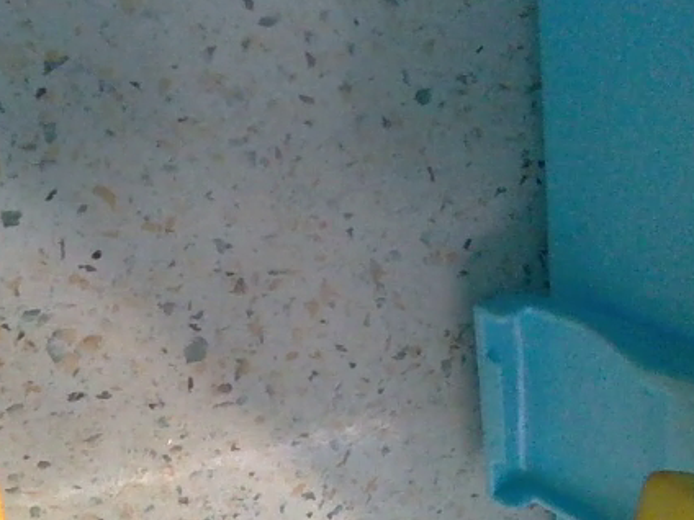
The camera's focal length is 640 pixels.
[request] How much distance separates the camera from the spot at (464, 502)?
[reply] approximately 6.0 in
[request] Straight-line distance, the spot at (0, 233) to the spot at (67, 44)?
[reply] approximately 1.2 in
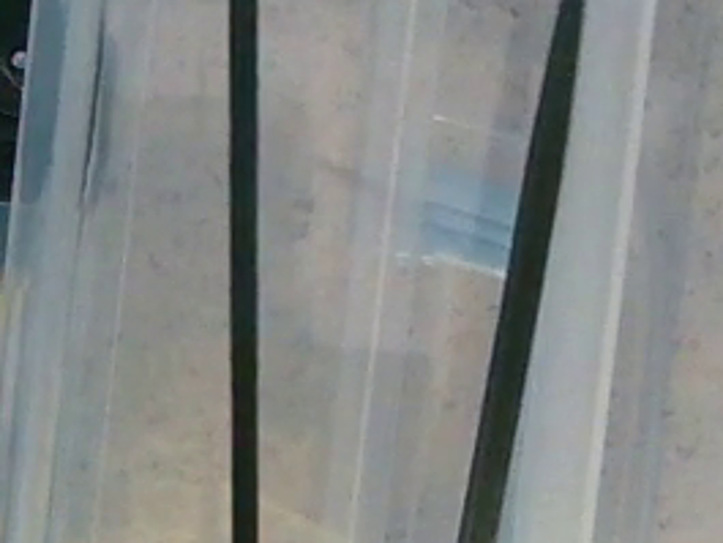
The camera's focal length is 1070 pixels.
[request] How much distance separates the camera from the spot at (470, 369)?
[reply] approximately 9.6 in
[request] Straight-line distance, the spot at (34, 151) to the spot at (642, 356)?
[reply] approximately 6.3 in
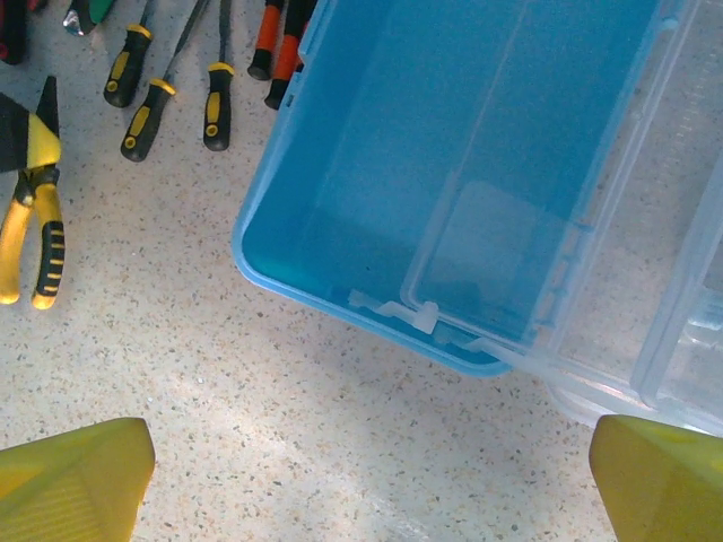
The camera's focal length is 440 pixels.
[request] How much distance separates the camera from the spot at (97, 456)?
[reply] approximately 3.0 in
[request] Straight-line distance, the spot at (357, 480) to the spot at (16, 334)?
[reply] approximately 11.0 in
